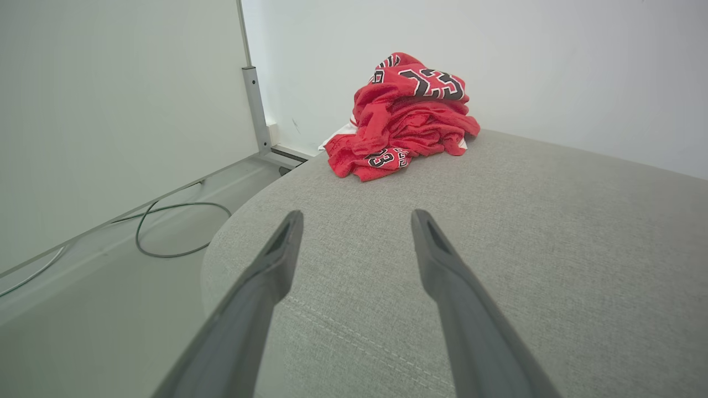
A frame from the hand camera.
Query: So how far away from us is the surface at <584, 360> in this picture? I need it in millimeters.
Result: 182 millimeters.
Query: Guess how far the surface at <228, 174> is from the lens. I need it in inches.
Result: 37.2 inches.
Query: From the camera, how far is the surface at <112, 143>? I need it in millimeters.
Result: 624 millimeters.
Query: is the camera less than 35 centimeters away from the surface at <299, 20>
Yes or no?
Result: No.
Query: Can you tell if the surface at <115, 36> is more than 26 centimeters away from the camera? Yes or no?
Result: Yes.
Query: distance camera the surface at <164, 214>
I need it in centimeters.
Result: 82.4 centimeters.
